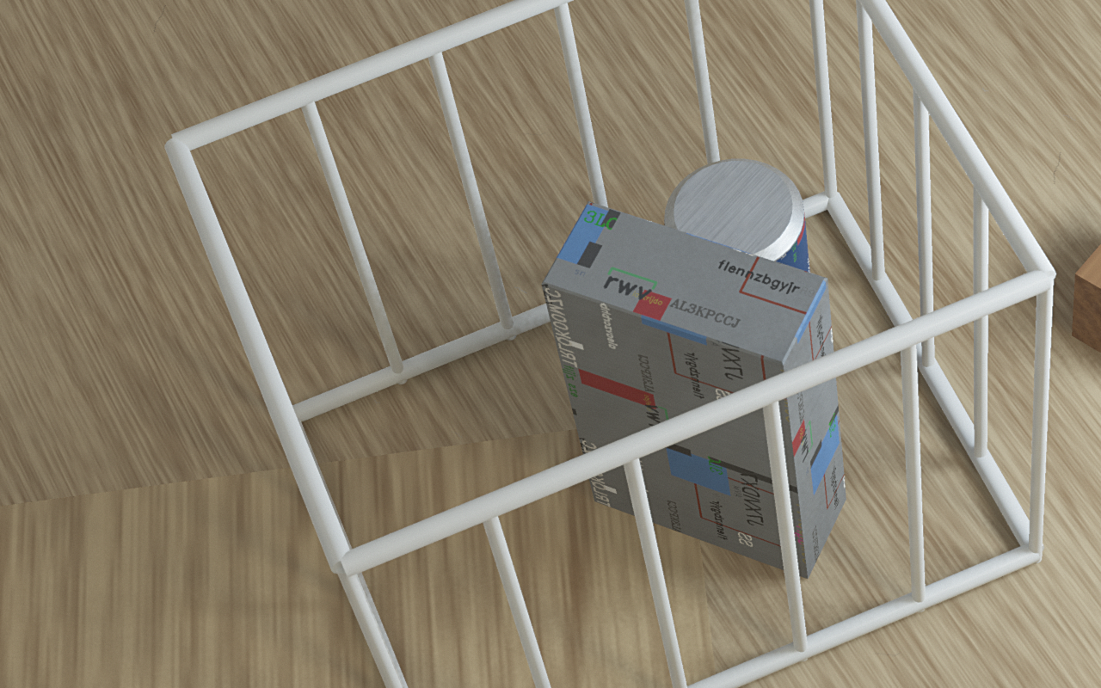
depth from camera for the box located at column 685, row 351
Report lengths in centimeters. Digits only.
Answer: 96.1
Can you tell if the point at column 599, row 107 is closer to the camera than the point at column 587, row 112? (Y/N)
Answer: N
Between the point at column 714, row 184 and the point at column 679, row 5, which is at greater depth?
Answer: point at column 679, row 5
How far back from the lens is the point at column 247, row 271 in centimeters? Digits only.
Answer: 119.1
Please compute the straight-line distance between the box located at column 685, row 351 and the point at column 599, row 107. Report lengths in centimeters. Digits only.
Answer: 27.8
